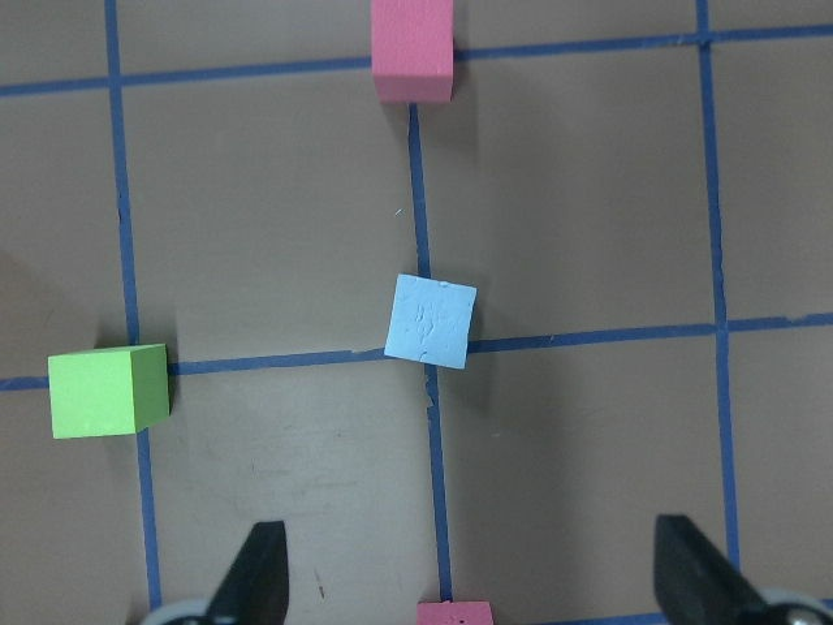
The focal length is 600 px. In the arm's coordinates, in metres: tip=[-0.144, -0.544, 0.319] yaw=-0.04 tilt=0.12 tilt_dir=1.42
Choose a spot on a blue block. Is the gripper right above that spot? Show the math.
Blue block: pixel (432, 311)
Going straight down, the gripper lands at: (434, 386)
Error right in the image: about -0.001 m
Error up in the image: about 0.061 m
Image right, in the arm's axes = (cos(yaw), sin(yaw)) = (cos(-0.04), sin(-0.04)) = (0.999, -0.040)
Image up, in the arm's axes = (-sin(yaw), cos(yaw)) = (0.040, 0.999)
Move = error right * image right + error up * image up = -0.001 * (0.999, -0.040) + 0.061 * (0.040, 0.999) = (0.001, 0.061) m
New position = tip + move = (-0.144, -0.544) + (0.001, 0.061) = (-0.143, -0.483) m
Distance to move = sqrt(0.001^2 + 0.061^2) = 0.061 m
Lined up (within 0.02 m)? 0.061 >= 0.02, so no
